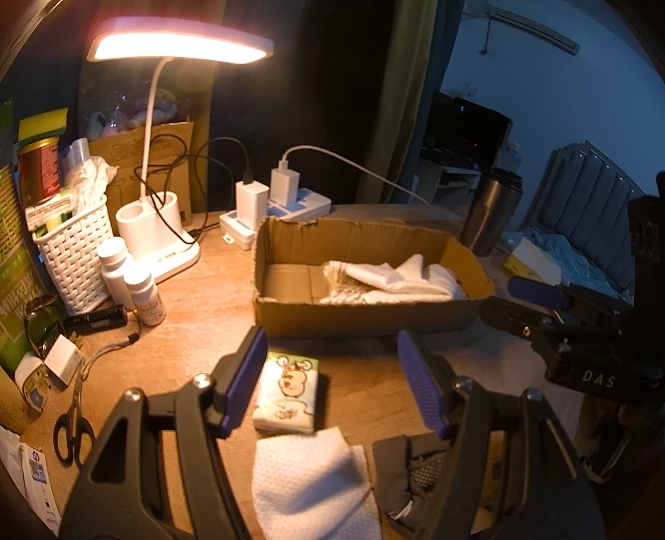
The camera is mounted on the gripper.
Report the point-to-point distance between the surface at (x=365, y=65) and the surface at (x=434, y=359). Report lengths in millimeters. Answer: 1036
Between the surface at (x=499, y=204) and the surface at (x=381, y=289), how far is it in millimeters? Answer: 303
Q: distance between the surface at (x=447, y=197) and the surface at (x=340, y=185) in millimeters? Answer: 714
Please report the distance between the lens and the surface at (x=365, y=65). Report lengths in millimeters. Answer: 732
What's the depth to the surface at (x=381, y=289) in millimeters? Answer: 245
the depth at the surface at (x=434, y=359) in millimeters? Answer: 89
